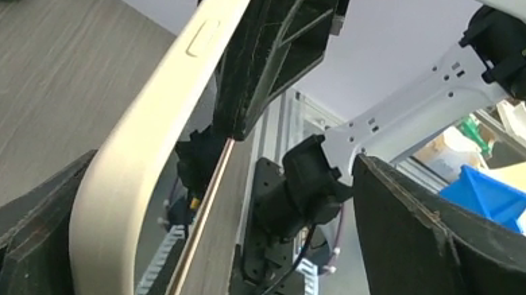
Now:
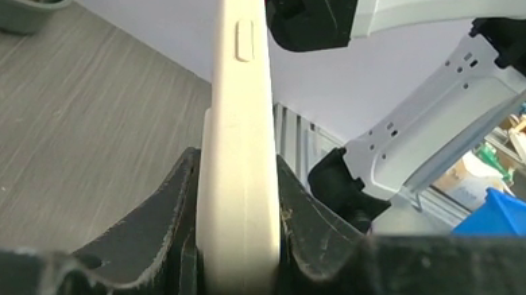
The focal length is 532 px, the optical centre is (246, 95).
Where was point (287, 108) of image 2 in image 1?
hidden
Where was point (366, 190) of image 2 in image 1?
[341, 179]
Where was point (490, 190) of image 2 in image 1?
[464, 167]
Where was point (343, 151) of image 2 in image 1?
[321, 139]
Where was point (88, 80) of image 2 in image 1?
[74, 48]
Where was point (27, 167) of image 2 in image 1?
[11, 141]
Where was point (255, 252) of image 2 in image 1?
moved
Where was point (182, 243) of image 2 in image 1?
on the gripper
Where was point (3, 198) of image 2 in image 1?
out of view
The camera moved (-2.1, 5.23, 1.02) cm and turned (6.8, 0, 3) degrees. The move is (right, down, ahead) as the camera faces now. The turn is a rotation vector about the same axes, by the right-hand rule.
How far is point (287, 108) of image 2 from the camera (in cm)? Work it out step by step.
Same point in image 1: hidden, so can't triangulate
Depth: about 93.4 cm
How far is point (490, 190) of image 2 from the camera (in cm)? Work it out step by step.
Same point in image 1: (464, 167)
Lens distortion: small
With the camera's turn undone = (464, 167) rotated by (-6.8, 0, -3) degrees = (474, 221)
Parallax in y = 221 - 190 = 31 px
Pixels from centre = 221 - 95 = 126 px
Depth = (focal length * move down - pixels from centre * move ahead) / parallax = (532 * 5.23 - 126 * 1.02) / 31 = (2782.36 - 128.52) / 31 = 2653.84 / 31 = 85.6 cm
